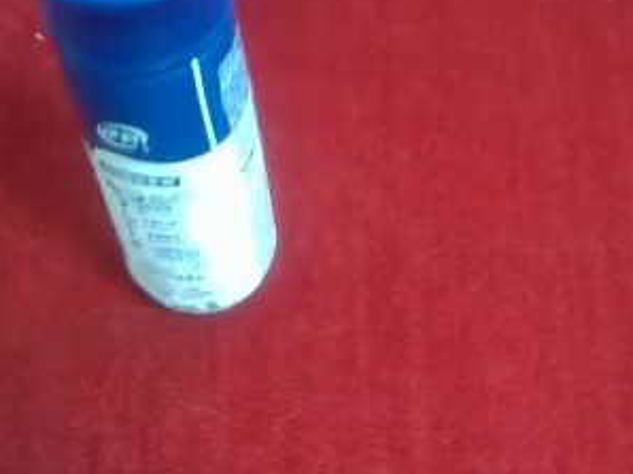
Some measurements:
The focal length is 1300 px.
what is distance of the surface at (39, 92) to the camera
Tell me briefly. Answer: Roughly 487 millimetres.
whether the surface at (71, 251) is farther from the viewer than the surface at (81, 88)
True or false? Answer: True
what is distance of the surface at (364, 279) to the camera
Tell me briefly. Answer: The camera is 448 millimetres from the surface at (364, 279).
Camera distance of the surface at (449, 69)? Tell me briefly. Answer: Looks like 488 millimetres.
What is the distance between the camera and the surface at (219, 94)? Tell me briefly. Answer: I'd estimate 332 millimetres.
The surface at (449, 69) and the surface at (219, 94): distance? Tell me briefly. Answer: Straight line: 175 millimetres.
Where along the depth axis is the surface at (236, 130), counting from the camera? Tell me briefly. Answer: Close to 353 millimetres.
